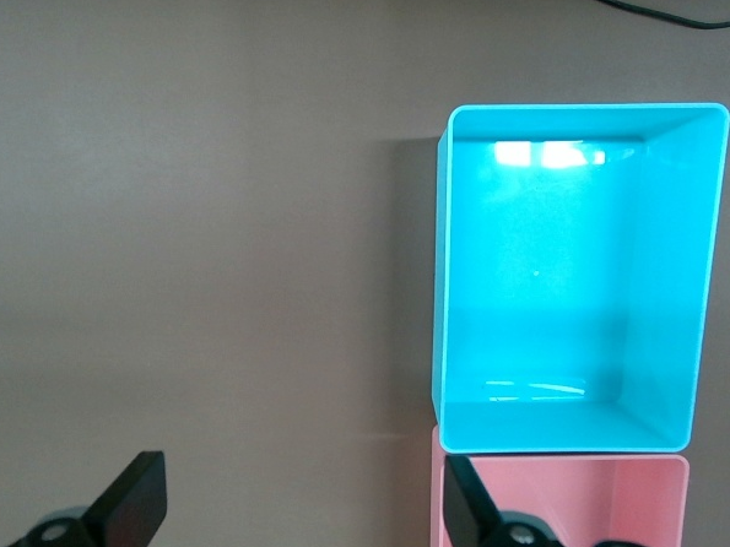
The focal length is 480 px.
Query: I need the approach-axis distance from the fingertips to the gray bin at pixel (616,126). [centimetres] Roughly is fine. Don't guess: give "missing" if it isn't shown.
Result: missing
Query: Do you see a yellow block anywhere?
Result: No.
